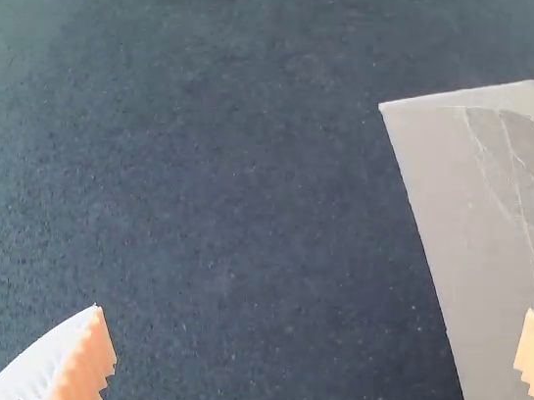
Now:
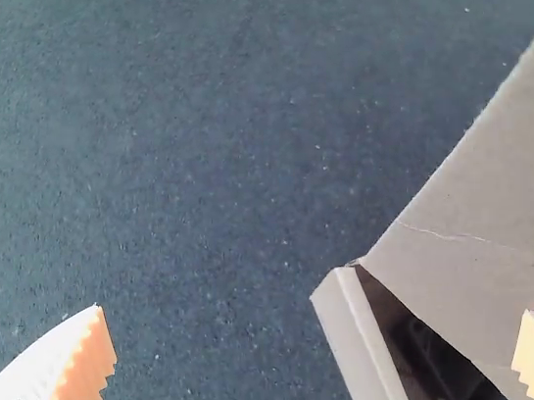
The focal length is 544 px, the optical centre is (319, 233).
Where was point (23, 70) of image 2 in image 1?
[103, 181]
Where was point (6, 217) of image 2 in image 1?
hidden
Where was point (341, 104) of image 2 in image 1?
hidden
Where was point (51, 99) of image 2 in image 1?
[138, 222]
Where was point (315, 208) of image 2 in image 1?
[408, 368]
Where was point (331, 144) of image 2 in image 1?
[426, 306]
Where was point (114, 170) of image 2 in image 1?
[211, 312]
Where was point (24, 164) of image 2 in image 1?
[108, 288]
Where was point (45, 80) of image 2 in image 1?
[131, 200]
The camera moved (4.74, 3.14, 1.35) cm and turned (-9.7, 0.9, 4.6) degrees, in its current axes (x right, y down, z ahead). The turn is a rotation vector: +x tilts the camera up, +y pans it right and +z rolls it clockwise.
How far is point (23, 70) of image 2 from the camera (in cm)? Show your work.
In image 1: (103, 181)
Lens distortion: too large to triangulate
Depth by eye ~ 27.1 cm
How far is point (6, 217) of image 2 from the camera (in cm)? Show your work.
In image 1: hidden, so can't triangulate
Depth by eye ~ 24.7 cm
